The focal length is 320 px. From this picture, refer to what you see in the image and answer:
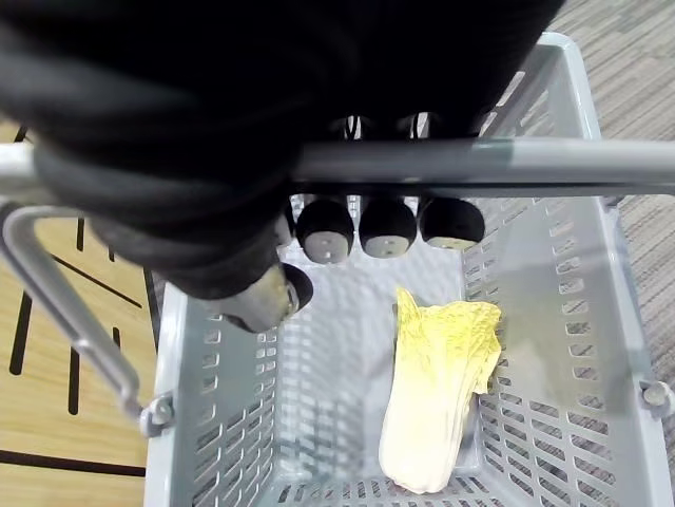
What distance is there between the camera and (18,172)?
72mm

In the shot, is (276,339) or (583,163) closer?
(583,163)

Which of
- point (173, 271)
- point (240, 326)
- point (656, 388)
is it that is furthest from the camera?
point (656, 388)

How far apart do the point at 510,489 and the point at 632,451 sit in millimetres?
146

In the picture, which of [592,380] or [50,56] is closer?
[50,56]

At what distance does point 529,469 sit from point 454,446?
55 millimetres

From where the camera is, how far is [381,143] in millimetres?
77

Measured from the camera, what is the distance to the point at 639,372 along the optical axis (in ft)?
0.518

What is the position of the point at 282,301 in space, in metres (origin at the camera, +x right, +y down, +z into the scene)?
(-0.014, 0.011, 0.094)

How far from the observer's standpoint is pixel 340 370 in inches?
13.54

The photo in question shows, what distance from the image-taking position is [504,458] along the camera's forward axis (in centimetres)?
27.8

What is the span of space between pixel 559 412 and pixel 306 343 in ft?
0.747

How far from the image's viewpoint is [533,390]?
24.4 centimetres

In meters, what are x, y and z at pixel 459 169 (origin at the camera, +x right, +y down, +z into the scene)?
(0.031, -0.023, 0.076)

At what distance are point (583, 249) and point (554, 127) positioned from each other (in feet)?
0.291

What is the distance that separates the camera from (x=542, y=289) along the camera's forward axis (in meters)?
0.236

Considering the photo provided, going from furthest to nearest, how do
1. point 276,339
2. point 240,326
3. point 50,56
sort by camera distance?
point 276,339 > point 240,326 > point 50,56

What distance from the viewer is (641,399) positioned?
155 mm

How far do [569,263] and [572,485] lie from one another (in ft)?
0.466

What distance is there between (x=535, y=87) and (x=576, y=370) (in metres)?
0.198

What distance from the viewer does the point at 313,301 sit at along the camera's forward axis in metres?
0.367

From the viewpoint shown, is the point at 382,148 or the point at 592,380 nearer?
the point at 382,148

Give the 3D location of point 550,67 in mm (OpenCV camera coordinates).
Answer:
(152, -136, 219)
